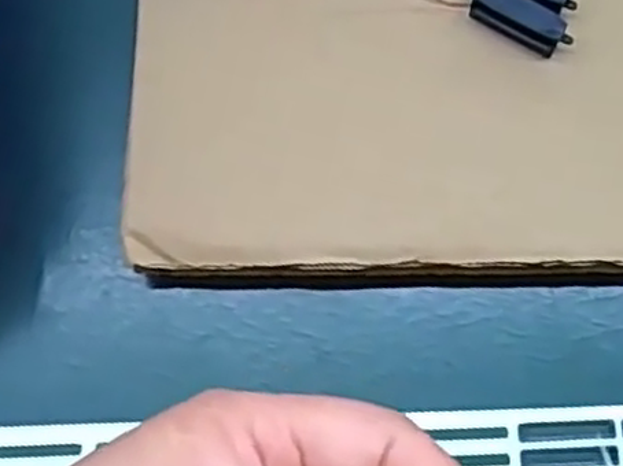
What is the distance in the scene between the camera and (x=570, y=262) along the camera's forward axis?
239 millimetres

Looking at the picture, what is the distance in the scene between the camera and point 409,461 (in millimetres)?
193

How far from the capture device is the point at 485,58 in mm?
255

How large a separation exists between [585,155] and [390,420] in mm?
102

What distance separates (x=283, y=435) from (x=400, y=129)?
10.0 centimetres

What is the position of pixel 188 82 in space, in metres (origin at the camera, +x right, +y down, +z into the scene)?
(-0.034, -0.042, 0.254)

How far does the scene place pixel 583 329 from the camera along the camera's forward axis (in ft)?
0.821

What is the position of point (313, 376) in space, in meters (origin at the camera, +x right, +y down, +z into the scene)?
(0.001, 0.039, 0.250)

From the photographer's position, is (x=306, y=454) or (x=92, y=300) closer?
(x=306, y=454)

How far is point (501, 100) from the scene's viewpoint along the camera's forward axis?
10.01 inches

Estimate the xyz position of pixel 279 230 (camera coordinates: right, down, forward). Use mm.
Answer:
(-9, -1, 247)

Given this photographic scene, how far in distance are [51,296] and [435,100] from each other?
0.394ft

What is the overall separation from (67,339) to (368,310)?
8.2cm

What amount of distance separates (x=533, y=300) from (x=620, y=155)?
0.048 meters

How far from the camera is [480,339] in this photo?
0.825 ft

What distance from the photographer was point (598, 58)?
254 mm

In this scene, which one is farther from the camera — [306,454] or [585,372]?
[585,372]

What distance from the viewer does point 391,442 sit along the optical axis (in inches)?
7.65

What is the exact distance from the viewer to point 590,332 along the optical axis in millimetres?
250

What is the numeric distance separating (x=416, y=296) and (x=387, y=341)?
0.050ft
